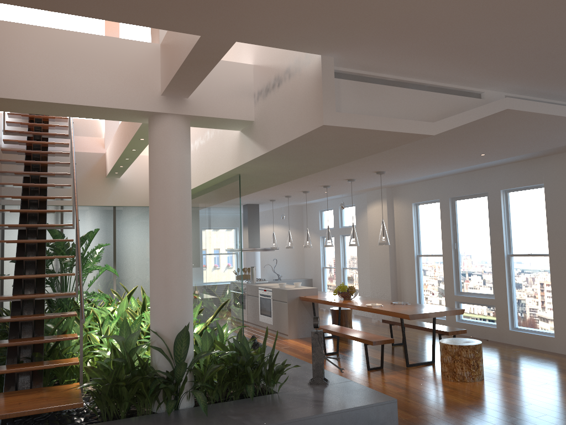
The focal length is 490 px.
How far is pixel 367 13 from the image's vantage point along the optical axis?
2.52 m

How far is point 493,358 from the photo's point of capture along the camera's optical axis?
21.2 feet

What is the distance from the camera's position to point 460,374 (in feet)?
17.8

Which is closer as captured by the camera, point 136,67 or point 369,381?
point 136,67

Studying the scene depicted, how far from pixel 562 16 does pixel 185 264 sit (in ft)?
9.47

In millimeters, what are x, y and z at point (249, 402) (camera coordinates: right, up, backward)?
(-252, -1434, -3701)

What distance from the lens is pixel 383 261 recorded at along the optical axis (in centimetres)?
1002

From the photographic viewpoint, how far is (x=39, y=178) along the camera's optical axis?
5.82 m

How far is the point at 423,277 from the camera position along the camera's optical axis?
364 inches

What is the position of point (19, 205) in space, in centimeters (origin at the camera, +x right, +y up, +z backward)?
(-381, 11, -708)

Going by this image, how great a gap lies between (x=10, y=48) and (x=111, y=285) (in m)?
4.89

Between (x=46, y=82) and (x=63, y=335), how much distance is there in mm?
2057

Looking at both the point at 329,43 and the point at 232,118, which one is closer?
the point at 329,43

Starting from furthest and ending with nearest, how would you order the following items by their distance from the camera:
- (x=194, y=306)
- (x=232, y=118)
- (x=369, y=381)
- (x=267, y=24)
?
1. (x=194, y=306)
2. (x=369, y=381)
3. (x=232, y=118)
4. (x=267, y=24)

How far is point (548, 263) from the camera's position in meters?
6.90

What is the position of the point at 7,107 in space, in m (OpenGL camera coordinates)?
(-1.95, 0.75, -3.47)

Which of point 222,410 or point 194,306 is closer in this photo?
point 222,410

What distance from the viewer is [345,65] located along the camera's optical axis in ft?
10.6

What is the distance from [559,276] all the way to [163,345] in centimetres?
555

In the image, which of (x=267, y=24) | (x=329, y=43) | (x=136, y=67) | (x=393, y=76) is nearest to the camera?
(x=267, y=24)

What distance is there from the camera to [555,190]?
265 inches

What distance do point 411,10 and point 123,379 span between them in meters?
2.96

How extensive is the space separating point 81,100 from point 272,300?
6084 mm
